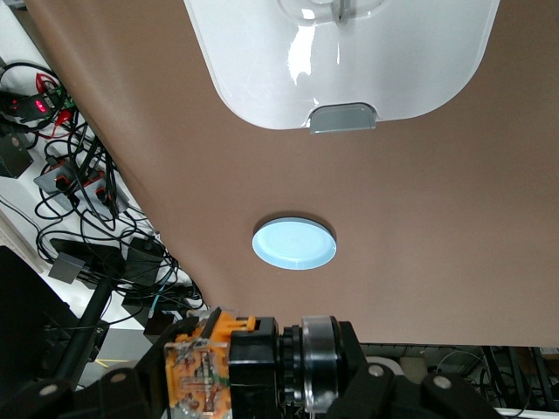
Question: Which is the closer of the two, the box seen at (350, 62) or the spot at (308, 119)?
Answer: the box seen at (350, 62)

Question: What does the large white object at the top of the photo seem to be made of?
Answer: It seems to be made of shiny, smooth plastic.

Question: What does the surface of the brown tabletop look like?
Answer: Plain and smooth, without a pattern

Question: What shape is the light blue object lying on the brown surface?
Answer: It is a flat, round disc that looks oval from this angle.

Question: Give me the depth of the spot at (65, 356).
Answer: around 83.2 cm

